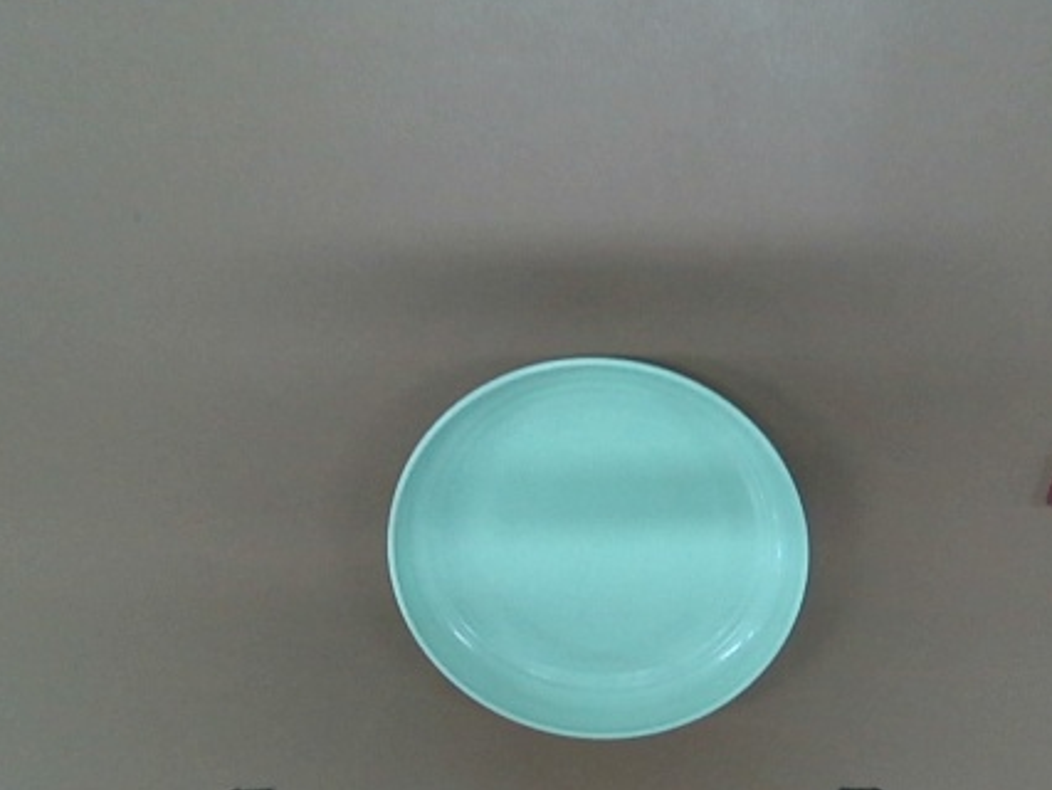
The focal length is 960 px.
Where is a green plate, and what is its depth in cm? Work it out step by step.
Location: (598, 539)
Edges: (388, 548), (806, 548)
Apparent size = 806 − 388 = 418 px
Physical size ≈ 19.5 cm
Depth = focal length × physical size / apparent size = 960 × 19.5 / 418 = 44.8 cm
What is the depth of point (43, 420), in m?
0.461
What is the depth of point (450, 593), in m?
0.475
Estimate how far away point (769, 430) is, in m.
0.451
